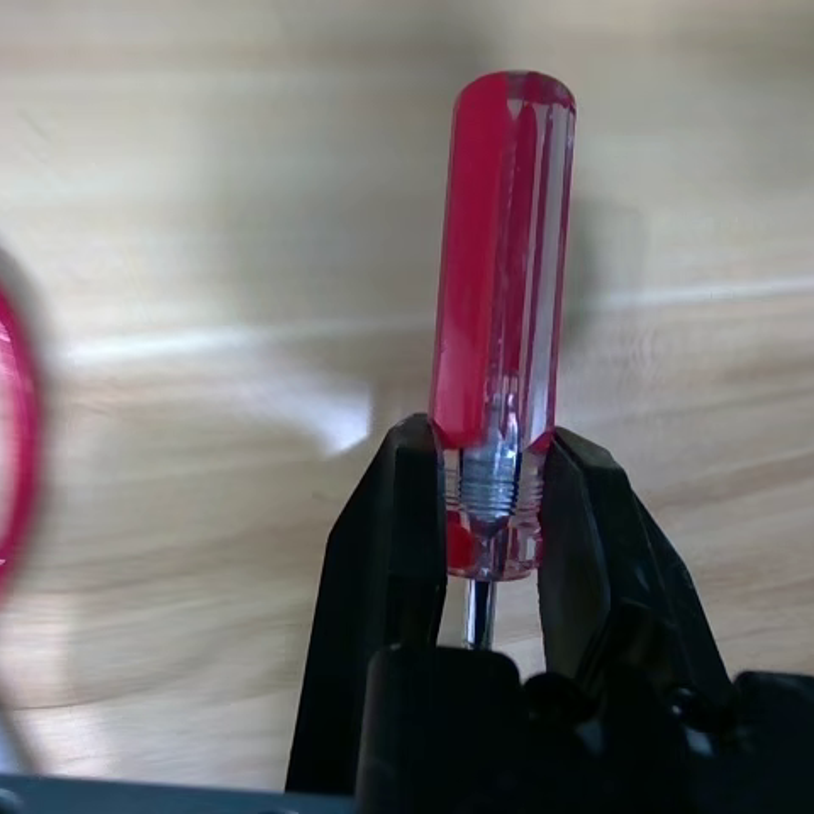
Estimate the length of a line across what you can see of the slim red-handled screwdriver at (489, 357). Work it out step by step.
Real size ~ 2.2 cm
Edge pixels: (435, 353), (557, 362)
Size in pixels = sqrt((557 - 435)**2 + (362 - 353)**2) = 122 px
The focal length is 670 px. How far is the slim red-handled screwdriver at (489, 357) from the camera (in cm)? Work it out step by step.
Depth = focal length * real size / size in pixels = 670 * 2.2 / 122 = 12.1 cm
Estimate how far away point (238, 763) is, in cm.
14.2
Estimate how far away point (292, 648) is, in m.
0.146
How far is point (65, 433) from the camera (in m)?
0.143
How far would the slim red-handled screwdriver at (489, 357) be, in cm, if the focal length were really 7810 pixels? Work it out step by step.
Depth = focal length * real size / size in pixels = 7810 * 2.2 / 122 = 140.8 cm
